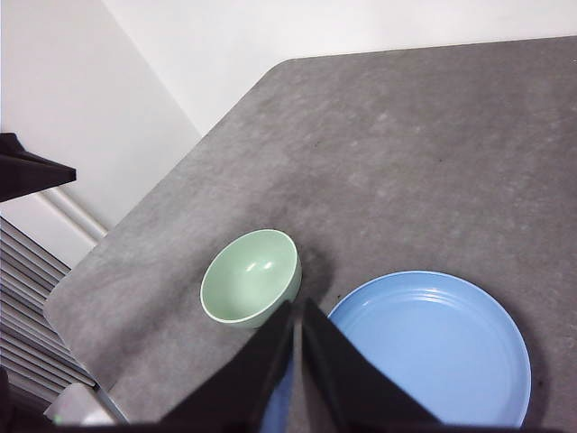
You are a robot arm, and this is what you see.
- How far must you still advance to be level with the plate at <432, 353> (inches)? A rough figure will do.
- About 8 in along the axis.
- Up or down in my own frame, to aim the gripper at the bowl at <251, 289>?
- In the tool frame, the vertical direction toward the bowl at <251, 289> is down.
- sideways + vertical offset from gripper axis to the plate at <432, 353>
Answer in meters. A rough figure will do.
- Move 0.13 m to the right and 0.20 m down.
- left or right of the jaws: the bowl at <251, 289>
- Easy: left.
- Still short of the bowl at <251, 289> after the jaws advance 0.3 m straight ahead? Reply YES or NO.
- YES.
